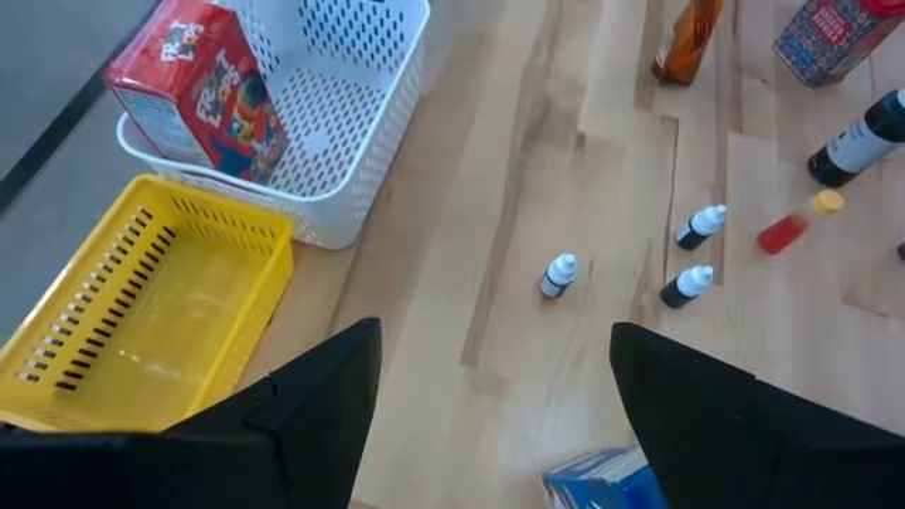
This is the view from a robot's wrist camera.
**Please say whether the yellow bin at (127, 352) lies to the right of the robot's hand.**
no

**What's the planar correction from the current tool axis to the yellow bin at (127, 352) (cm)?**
left 22.6, down 10.4

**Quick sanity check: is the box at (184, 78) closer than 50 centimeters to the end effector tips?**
yes

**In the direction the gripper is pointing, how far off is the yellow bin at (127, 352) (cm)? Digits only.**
16.1

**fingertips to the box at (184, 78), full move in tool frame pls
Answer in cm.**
left 15.4, up 6.3, forward 16.0

